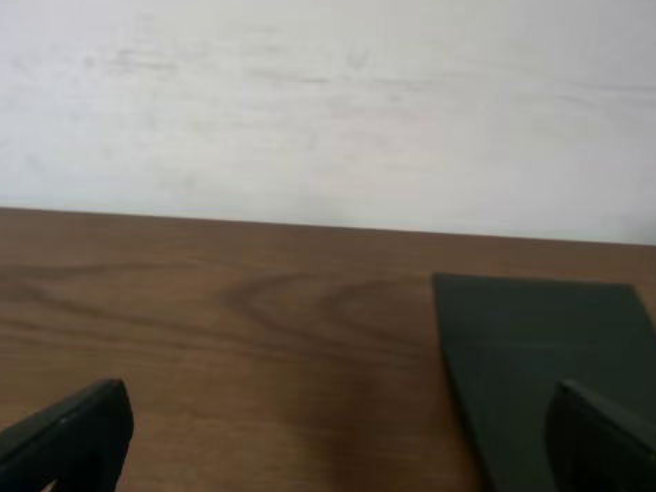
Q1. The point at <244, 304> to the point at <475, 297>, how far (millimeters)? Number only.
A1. 212

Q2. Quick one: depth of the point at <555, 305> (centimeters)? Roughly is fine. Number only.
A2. 42

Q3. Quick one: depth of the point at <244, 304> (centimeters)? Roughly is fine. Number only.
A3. 40

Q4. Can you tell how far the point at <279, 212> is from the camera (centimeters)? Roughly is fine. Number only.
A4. 50

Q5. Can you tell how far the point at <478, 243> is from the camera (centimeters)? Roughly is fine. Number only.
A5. 47

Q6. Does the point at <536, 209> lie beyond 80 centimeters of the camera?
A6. no

